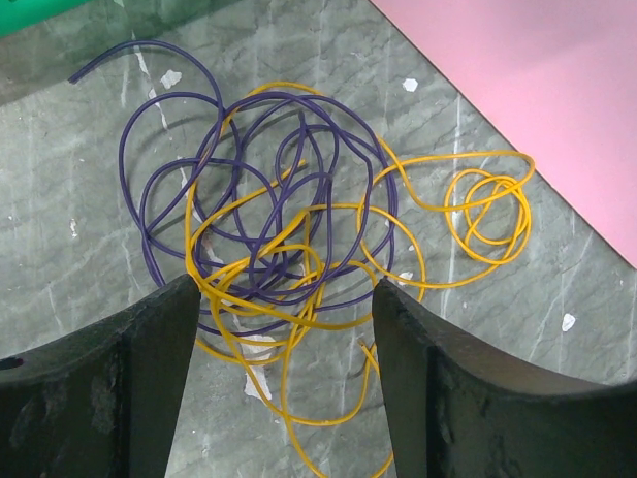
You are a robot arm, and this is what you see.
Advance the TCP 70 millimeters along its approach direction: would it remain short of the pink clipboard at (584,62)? Yes.
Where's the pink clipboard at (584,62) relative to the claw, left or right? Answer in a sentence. With respect to the fingers, the pink clipboard at (584,62) is located on the right.
